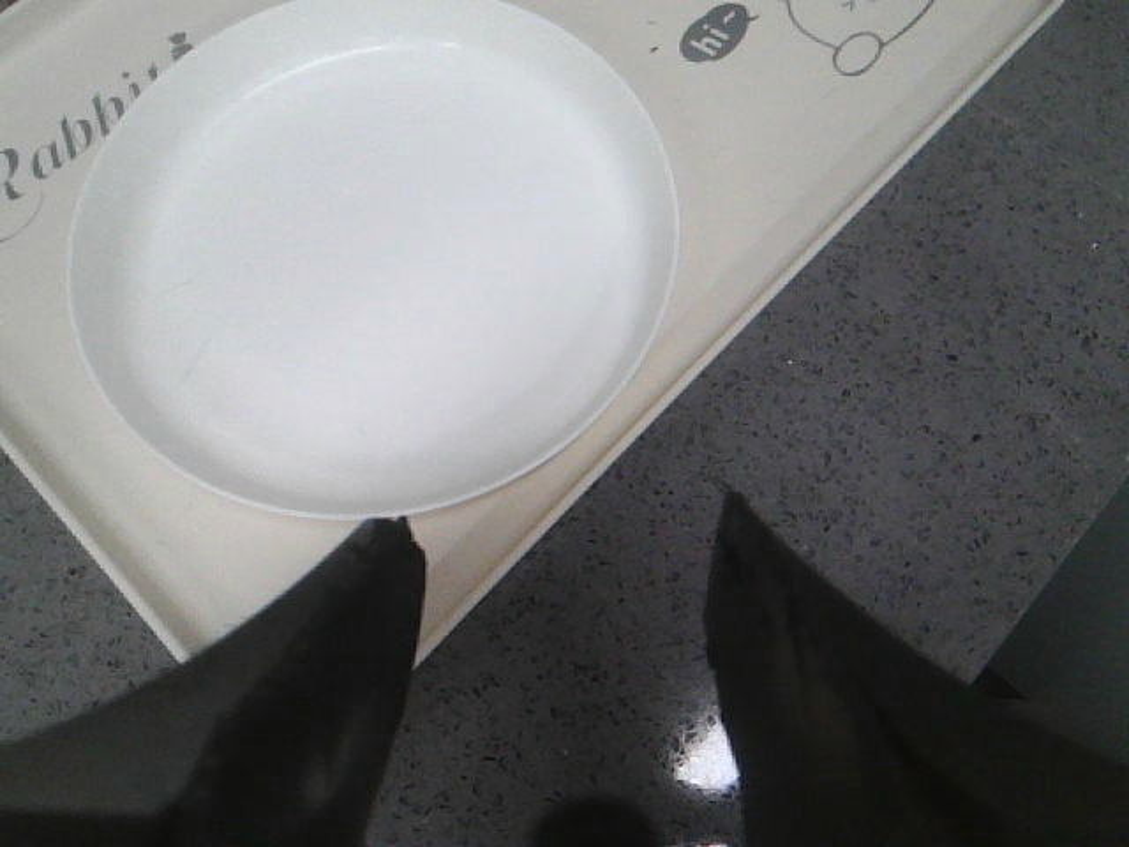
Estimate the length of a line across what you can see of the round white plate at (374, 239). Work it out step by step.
True span ≈ 18.1 cm
Opposite edges: (71, 258), (674, 258)
Span in pixels = 674 - 71 = 603 px
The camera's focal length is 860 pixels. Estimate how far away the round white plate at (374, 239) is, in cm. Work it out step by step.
Distance from the camera = focal length × true span / span in pixels = 860 × 18.1 / 603 = 25.8 cm
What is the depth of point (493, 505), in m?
0.249
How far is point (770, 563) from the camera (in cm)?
10.3
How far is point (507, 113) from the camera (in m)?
0.298
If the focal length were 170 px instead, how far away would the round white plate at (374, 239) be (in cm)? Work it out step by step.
Distance from the camera = focal length × true span / span in pixels = 170 × 18.1 / 603 = 5.1 cm
